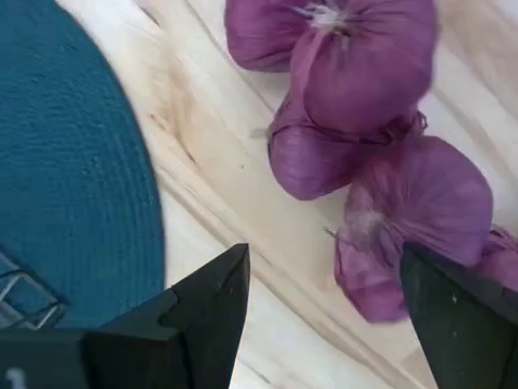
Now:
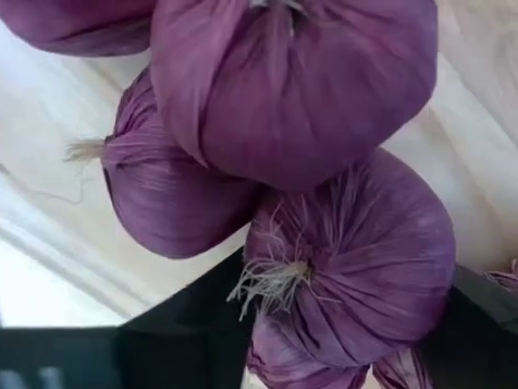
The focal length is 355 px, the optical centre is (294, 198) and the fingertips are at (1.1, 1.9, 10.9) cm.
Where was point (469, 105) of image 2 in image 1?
[505, 119]
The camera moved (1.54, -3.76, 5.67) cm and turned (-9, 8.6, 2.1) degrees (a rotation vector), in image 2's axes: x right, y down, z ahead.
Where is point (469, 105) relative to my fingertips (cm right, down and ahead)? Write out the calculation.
Same point in image 1: (505, 119)
Lens distortion: small
Without the rotation = (505, 119) rotated by (9, -8.6, -2.1) degrees = (443, 59)
Shift in y = 59 − 105 = -46 px
Pixels from centre = 59 − 198 = -139 px
Depth = (focal length × move down − pixels from centre × move ahead) ÷ shift = (355 × (-3.76) − (-139) × 5.67) ÷ (-46) = (-1334.8 − (-788.13)) ÷ (-46) = -546.67 ÷ (-46) = 11.9 cm
Right of the camera = (x − centre x) × depth ÷ focal length = (469 − 294) × 11.9 ÷ 355 = 5.9 cm
Down from the camera = (y − centre y) × depth ÷ focal length = (105 − 198) × 11.9 ÷ 355 = -3.1 cm
From the fingertips = (right, down, depth) − fingertips = (5.9, -3.1, 11.9) − (1.1, 1.9, 10.9) = (4.8, -5.0, 1.0) cm
Would the fingertips close on that exact spot? no
